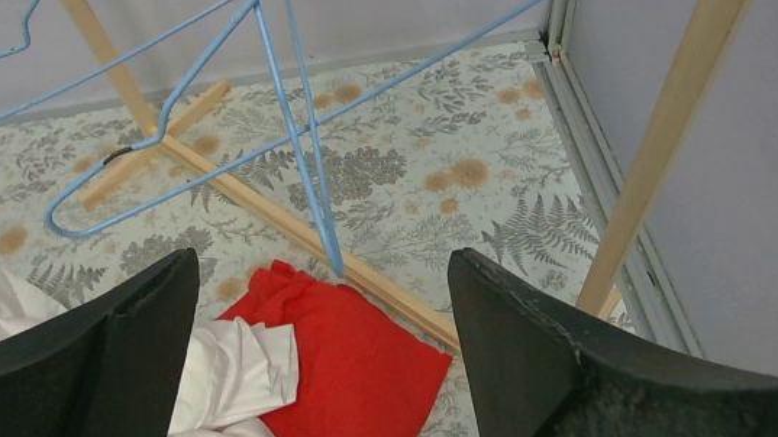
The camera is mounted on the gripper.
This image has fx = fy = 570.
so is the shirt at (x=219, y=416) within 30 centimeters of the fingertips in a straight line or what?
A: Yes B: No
B
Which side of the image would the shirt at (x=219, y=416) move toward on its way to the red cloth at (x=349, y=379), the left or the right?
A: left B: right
B
